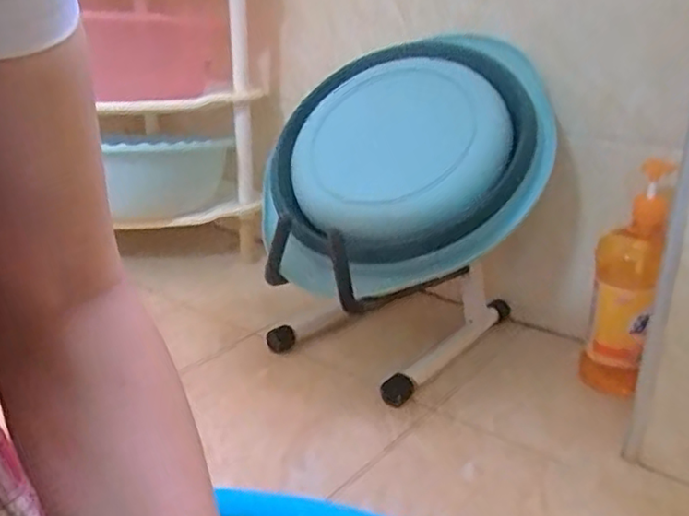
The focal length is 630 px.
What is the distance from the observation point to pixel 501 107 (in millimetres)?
756

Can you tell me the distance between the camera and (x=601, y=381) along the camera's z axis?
2.547ft

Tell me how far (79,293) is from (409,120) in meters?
0.564

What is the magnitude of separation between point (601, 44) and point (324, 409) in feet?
1.764

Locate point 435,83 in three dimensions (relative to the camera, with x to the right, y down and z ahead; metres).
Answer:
(0.112, -0.215, 0.780)

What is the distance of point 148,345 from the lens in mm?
301

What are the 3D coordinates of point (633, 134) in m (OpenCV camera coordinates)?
(0.349, -0.150, 0.765)

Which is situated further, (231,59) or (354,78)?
(231,59)

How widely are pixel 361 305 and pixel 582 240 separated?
330mm

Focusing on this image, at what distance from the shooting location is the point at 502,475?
63.5cm

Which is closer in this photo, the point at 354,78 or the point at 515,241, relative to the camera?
the point at 354,78

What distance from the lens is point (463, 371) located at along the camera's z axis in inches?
32.20

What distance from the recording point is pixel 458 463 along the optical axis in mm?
646

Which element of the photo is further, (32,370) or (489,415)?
(489,415)

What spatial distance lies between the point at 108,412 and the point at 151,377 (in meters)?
0.024

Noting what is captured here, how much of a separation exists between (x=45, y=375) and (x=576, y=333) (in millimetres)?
728

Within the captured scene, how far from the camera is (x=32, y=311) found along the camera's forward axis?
277 millimetres

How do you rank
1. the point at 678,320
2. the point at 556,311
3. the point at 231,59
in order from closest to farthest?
the point at 678,320
the point at 556,311
the point at 231,59

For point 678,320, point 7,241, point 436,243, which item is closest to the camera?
point 7,241

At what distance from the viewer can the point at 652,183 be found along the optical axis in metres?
0.722

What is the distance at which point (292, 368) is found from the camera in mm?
830

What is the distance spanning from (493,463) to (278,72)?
30.33 inches

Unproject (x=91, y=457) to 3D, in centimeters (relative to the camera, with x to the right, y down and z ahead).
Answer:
(-10.8, 8.6, 27.2)
